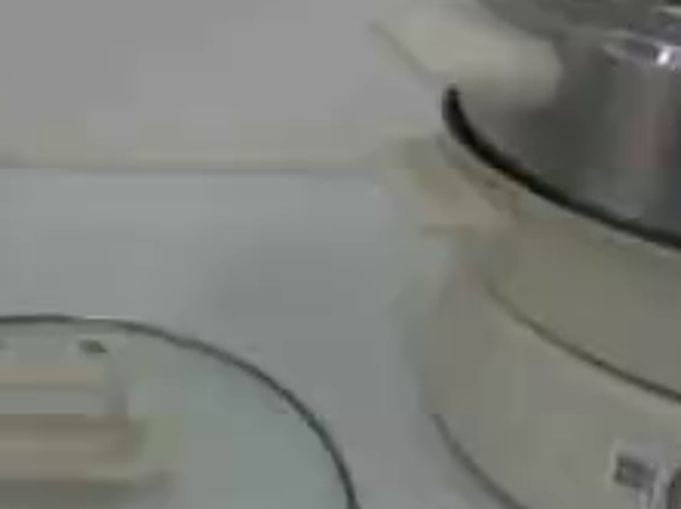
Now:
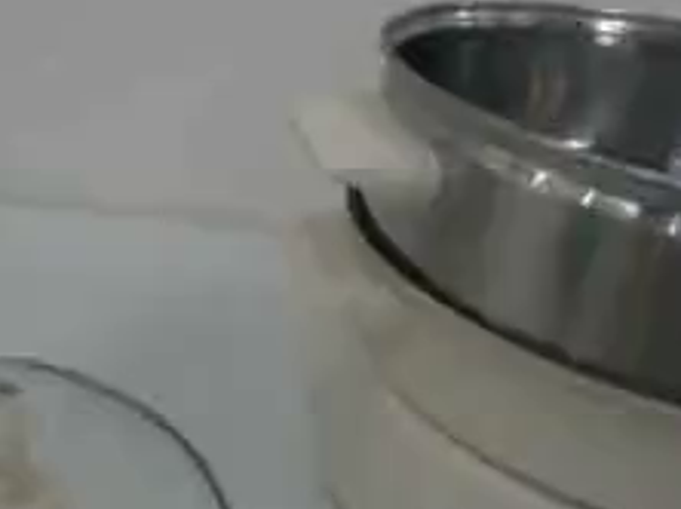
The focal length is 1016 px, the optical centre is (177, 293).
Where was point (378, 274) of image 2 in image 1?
[485, 182]
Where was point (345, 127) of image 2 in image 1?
[441, 28]
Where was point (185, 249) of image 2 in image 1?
[257, 200]
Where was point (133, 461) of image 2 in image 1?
[228, 410]
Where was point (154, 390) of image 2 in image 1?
[242, 340]
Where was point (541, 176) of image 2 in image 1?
[666, 52]
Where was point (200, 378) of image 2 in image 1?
[288, 325]
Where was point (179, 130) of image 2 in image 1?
[242, 78]
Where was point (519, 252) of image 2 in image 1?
[645, 140]
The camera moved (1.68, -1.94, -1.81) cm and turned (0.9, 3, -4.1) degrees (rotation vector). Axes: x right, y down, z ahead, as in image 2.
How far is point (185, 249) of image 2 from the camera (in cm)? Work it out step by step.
Same point in image 1: (257, 200)
Lens distortion: small
With the camera's turn undone = (257, 200) rotated by (-0.9, -3, 4.1) degrees = (209, 220)
Shift in y = 220 - 249 = -29 px
Pixels from centre = 220 - 293 = -73 px
Depth = (focal length * move down - pixels from centre * move ahead) / shift = (1016 * (-1.94) - (-73) * (-1.81)) / (-29) = (-1971.04 - 132.13) / (-29) = -2103.17 / (-29) = 72.5 cm
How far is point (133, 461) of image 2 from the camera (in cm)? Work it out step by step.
Same point in image 1: (228, 410)
Lens distortion: small
With the camera's turn undone = (228, 410) rotated by (-0.9, -3, 4.1) degrees = (166, 428)
Shift in x = 166 - 133 = 33 px
Pixels from centre = 166 - 177 = -11 px
Depth = (focal length * move right - pixels from centre * move ahead) / shift = (1016 * 1.68 - (-11) * (-1.81)) / 33 = (1706.88 - 19.91) / 33 = 1686.97 / 33 = 51.1 cm
